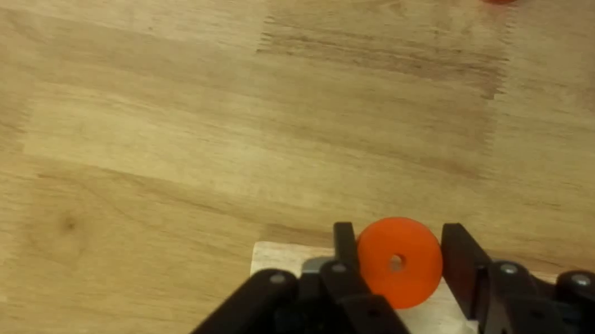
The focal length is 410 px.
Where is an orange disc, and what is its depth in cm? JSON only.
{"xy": [397, 243], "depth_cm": 16.8}
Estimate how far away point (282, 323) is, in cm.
11.3
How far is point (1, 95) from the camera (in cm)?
21.8
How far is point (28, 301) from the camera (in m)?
0.205
